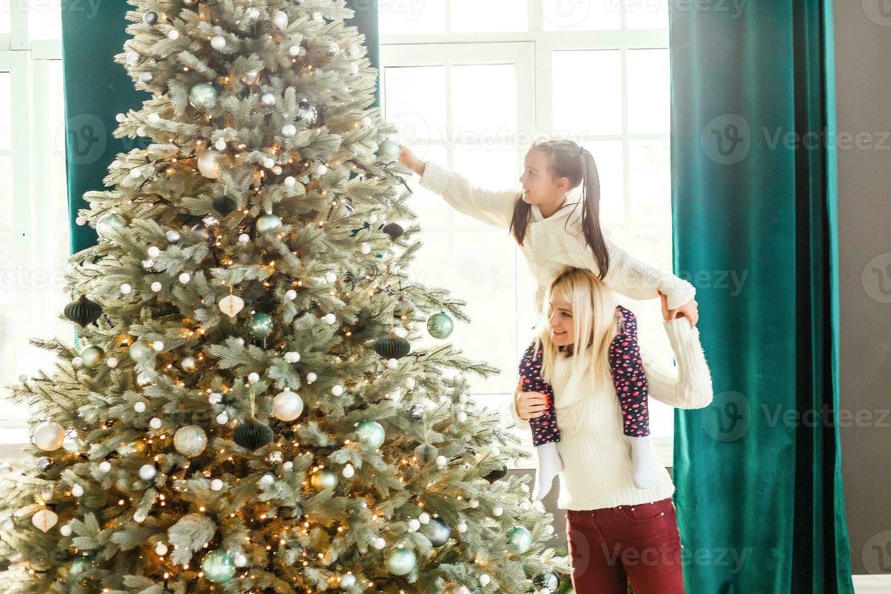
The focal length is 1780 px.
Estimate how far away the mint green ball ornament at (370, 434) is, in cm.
522.8
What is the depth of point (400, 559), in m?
5.171
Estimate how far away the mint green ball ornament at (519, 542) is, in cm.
540.2
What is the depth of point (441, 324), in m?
5.487
